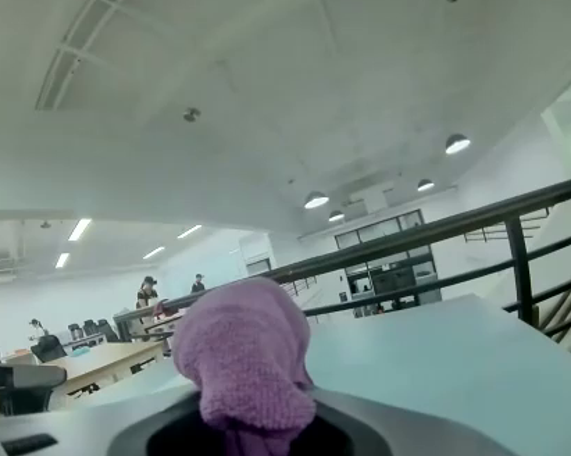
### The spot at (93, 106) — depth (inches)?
72.0 inches

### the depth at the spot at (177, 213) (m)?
2.770 meters

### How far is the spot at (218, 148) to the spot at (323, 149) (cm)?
196.4 centimeters

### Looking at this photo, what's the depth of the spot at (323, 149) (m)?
4.139 meters

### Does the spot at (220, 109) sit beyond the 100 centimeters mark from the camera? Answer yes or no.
yes

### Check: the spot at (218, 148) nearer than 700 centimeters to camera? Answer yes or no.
yes

